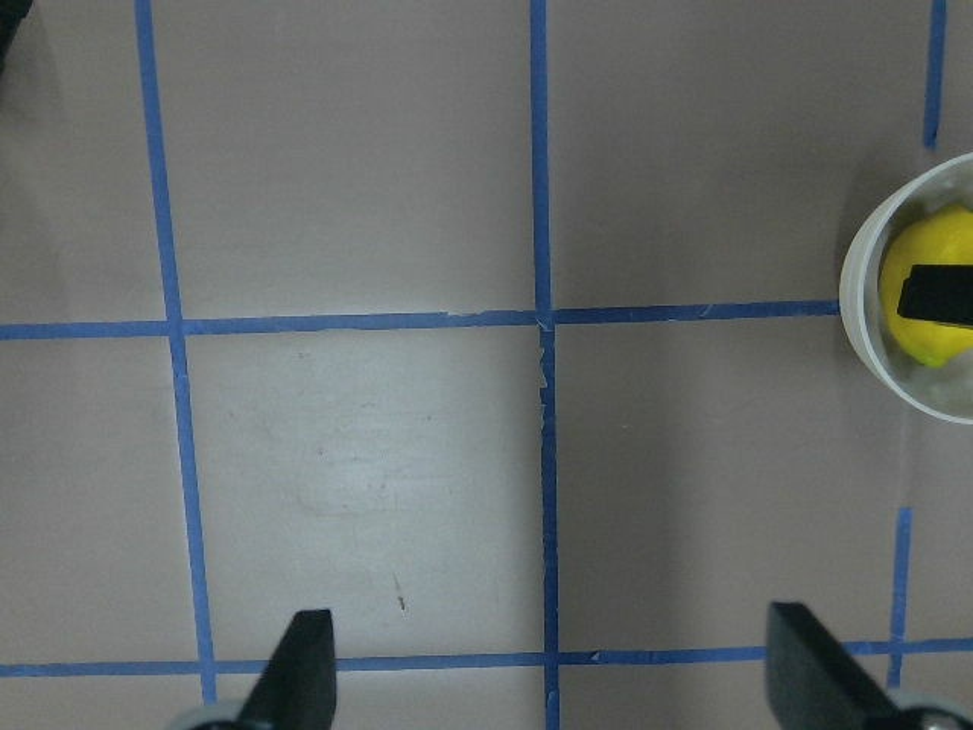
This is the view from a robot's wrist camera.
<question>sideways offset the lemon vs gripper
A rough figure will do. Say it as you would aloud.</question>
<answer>Right by twenty-four centimetres</answer>
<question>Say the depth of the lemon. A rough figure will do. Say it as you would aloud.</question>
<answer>Forty centimetres</answer>
